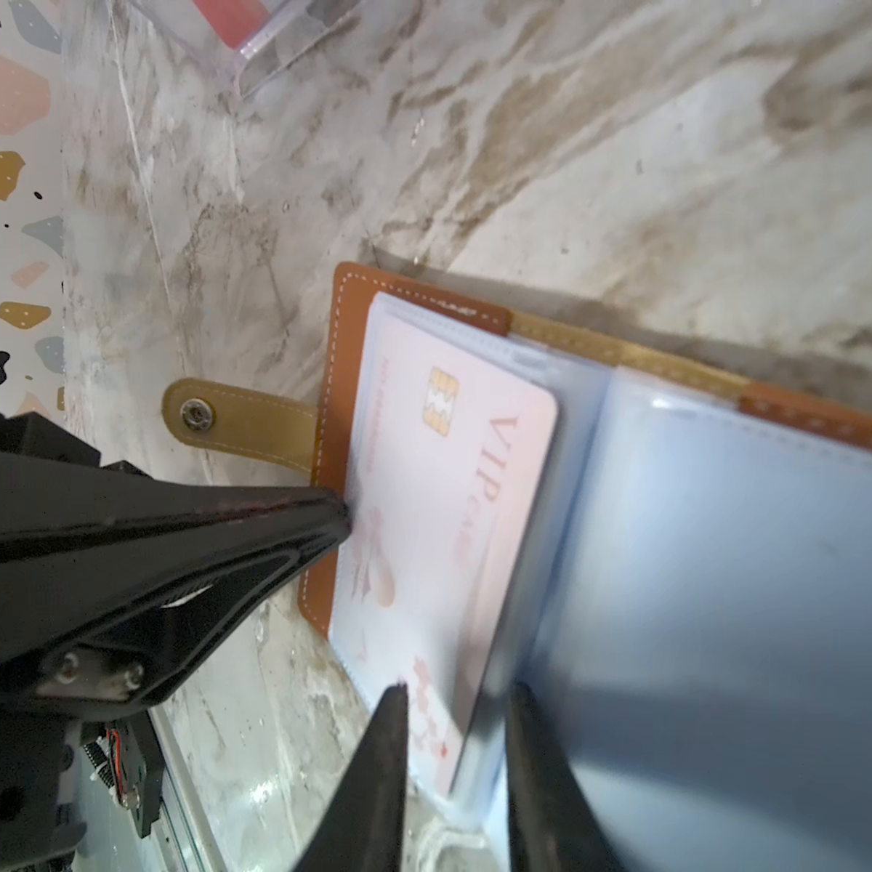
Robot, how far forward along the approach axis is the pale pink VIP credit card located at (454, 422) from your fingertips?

2.4cm from the fingertips.

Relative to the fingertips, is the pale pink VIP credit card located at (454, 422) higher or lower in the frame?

In the frame, the pale pink VIP credit card located at (454, 422) appears higher than the fingertips.

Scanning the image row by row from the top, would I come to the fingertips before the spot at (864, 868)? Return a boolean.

True.

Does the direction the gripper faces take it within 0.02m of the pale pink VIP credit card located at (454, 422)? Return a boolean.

False

